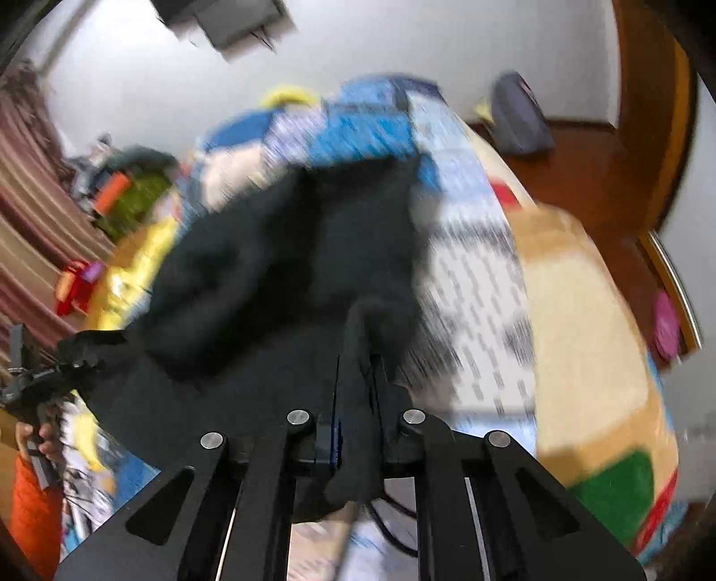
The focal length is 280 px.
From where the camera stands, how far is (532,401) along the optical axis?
0.173 m

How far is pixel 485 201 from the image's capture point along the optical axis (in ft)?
1.083

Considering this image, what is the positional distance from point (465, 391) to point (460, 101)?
1.529 meters

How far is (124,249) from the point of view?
0.837 metres

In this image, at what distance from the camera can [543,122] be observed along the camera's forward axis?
0.879m

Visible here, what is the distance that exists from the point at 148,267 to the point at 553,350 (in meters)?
0.805

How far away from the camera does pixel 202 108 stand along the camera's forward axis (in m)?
1.137

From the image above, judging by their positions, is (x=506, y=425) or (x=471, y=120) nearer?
(x=506, y=425)

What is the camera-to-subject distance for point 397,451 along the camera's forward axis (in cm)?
6.8

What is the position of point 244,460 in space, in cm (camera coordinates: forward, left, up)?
(6.3, 2.9, -4.6)

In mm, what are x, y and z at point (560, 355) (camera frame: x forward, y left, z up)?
(183, -183, -52)

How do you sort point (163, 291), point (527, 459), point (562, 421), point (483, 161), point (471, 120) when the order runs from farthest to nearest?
point (471, 120), point (483, 161), point (163, 291), point (562, 421), point (527, 459)

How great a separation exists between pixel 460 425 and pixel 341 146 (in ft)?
1.660

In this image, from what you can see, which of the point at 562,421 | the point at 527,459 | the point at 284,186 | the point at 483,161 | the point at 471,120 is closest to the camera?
the point at 527,459

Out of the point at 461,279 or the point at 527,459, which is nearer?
the point at 527,459

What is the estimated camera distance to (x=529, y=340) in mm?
201

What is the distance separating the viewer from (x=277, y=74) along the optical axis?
3.410ft

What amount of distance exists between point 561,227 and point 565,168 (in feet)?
3.671

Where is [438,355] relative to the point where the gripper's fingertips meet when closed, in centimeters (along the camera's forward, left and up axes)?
(9.5, -7.5, -1.5)

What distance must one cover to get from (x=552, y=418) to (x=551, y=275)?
0.142 m

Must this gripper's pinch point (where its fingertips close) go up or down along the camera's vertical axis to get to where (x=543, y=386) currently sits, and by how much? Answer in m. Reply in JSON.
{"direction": "down", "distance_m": 0.038}

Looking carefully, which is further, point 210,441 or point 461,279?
point 461,279

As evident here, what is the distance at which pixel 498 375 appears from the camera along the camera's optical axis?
0.642ft

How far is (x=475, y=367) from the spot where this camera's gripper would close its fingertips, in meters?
0.131

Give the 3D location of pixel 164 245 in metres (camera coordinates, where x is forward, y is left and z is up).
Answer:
(0.607, 0.495, 0.133)

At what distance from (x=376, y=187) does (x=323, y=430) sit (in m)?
0.276

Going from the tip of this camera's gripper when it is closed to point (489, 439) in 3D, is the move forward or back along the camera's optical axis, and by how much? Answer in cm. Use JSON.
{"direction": "back", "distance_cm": 6.4}
